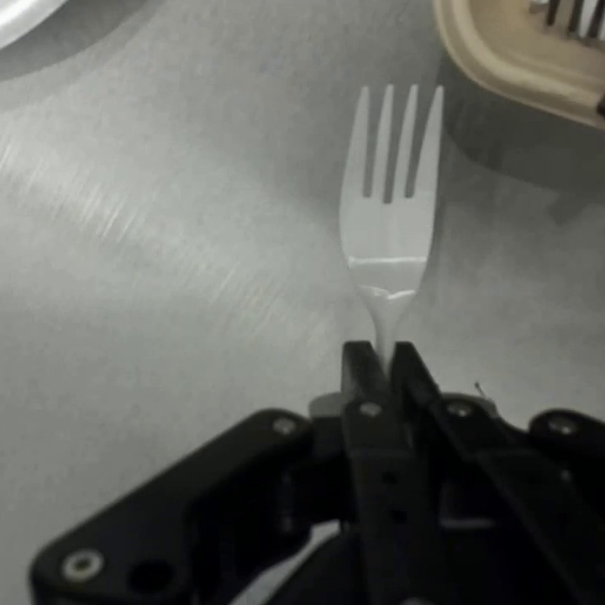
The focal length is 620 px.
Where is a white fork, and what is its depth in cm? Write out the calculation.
Pixel: (388, 229)
Opposite edges: (341, 222), (433, 232)
Apparent size = sqrt((433 - 341)^2 + (232 - 222)^2) = 93 px
Real size ≈ 2.9 cm
Distance = focal length * real size / apparent size = 620 * 2.9 / 93 = 19.3 cm
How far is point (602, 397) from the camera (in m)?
0.232
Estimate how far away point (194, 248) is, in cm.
22.1
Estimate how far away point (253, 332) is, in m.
0.232
